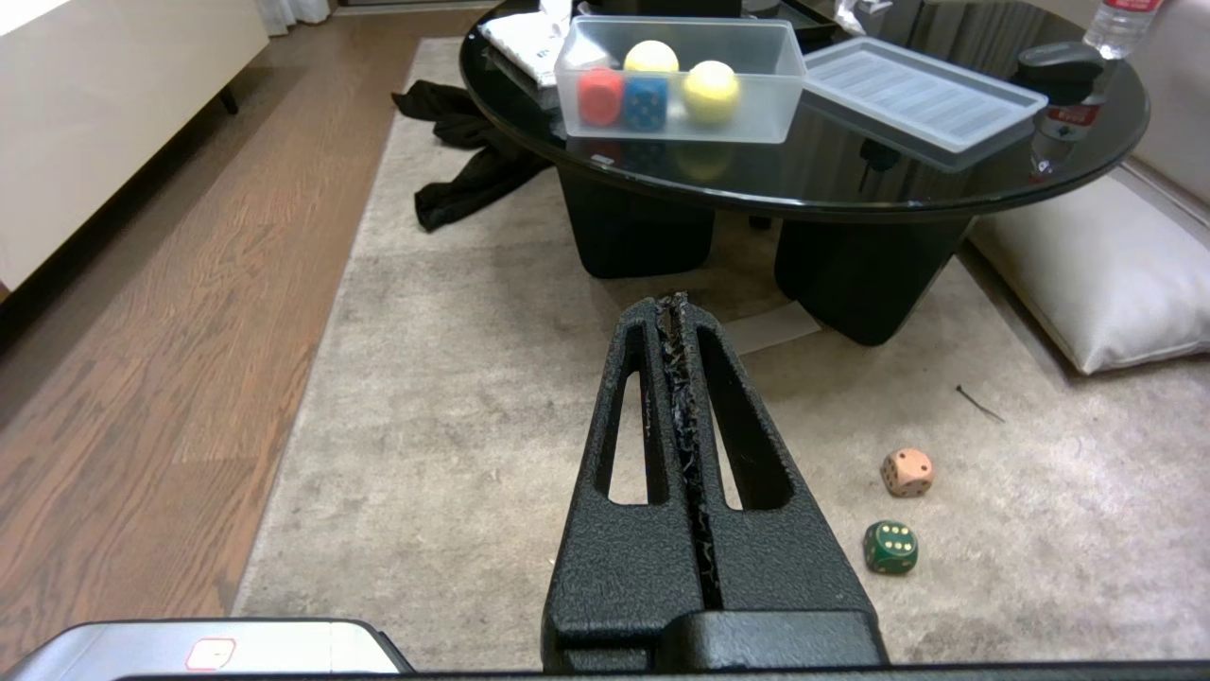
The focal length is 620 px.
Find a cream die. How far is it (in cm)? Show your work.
Pixel: (907, 473)
Endpoints: (883, 481), (932, 465)
Apparent size = √((932 - 883)² + (481 - 465)²) = 52 px
Physical size ≈ 6.3 cm
Depth = focal length × physical size / apparent size = 620 × 6.3 / 52 = 75.1 cm
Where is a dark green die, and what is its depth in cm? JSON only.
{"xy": [890, 548], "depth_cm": 71.3}
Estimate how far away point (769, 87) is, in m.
0.604
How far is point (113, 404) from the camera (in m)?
0.949
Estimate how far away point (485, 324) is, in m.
1.062
